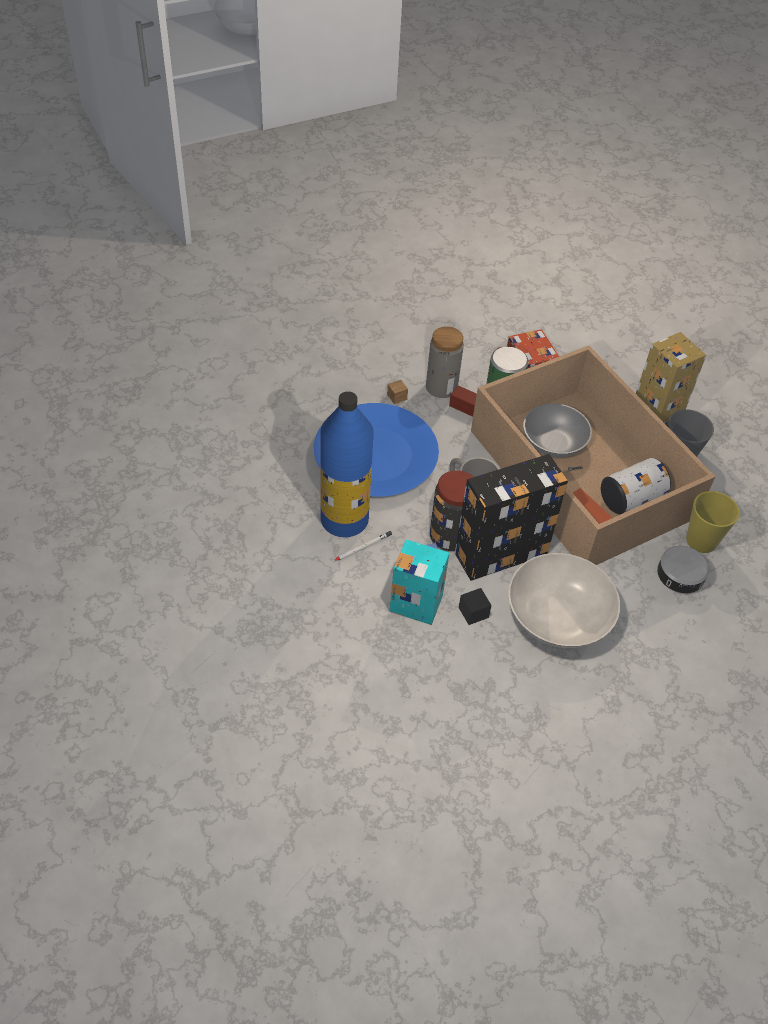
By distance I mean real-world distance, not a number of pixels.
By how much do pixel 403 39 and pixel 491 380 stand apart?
145.1 centimetres

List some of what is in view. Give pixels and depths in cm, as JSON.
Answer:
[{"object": "block", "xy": [463, 400], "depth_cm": 209.9}]

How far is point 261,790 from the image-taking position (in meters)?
1.610

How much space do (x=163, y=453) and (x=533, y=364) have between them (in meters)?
0.769

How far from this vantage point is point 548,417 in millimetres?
2099

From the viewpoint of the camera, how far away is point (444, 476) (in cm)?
182.8

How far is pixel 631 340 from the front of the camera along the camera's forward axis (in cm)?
228.2

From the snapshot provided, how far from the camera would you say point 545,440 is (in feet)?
6.817

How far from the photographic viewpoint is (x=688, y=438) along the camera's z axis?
2.089 meters

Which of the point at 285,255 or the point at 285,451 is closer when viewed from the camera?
the point at 285,451

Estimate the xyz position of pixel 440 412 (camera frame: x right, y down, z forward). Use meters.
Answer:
(0.113, -0.199, 2.122)

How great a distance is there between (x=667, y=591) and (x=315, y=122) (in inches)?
62.72

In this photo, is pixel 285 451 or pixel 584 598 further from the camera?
pixel 285 451

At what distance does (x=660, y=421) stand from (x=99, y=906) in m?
1.255

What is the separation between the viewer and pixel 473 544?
180.3 cm

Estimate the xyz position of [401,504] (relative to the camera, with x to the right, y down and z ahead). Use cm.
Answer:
(3.2, -1.4, 197.0)

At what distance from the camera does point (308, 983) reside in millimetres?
1441

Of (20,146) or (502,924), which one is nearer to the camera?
(502,924)
